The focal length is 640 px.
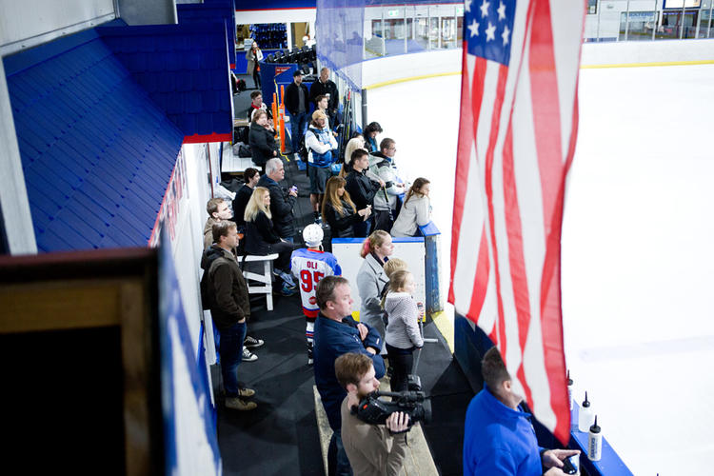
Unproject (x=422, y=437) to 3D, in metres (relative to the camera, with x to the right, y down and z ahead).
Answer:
(0.50, 1.53, 4.89)

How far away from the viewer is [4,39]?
3.04m

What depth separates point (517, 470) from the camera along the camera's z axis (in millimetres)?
2836

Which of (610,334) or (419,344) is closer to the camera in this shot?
(419,344)

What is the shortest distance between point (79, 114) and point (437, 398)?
3.66m

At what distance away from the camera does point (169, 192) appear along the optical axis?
4.04 metres

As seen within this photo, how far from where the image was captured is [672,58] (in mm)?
24172

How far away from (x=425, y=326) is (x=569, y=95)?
17.4ft

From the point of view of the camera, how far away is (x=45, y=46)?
398 cm

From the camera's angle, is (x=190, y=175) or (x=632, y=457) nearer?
(x=632, y=457)

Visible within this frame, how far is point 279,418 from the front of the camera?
539cm

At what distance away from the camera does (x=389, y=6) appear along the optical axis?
2439 cm

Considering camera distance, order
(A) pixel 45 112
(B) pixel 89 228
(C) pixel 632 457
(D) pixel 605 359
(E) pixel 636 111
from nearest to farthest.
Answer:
1. (B) pixel 89 228
2. (A) pixel 45 112
3. (C) pixel 632 457
4. (D) pixel 605 359
5. (E) pixel 636 111

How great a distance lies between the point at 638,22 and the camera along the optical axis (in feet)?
81.1

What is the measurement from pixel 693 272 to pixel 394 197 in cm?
371

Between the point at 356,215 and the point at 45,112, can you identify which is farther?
the point at 356,215

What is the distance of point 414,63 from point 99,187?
70.0ft

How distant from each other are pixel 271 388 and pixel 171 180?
2.57 m

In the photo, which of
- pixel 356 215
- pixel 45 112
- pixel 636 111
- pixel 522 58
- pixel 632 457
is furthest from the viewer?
pixel 636 111

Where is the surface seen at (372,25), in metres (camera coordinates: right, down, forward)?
(0.61, -8.21, 24.52)

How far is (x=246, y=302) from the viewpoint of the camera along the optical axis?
5.19 m

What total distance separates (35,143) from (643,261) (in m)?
7.28

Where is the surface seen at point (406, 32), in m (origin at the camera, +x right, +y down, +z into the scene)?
(1.83, -7.65, 23.69)
